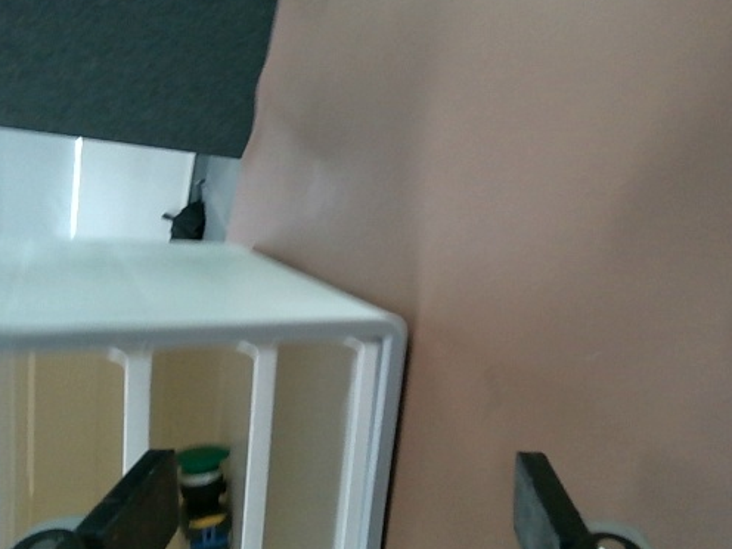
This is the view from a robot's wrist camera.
What is the depth value of the spot at x=374, y=425? Say it as you would aloud.
Thirty-seven centimetres.

What is the depth value of the green button at x=204, y=489? Say it as you would aloud.
Forty centimetres.

What is the depth value of the spot at x=480, y=40? Say it as you would aloud.
Thirty-one centimetres.

What is the depth value of the spot at x=704, y=509? Say it as you would aloud.
Nineteen centimetres.

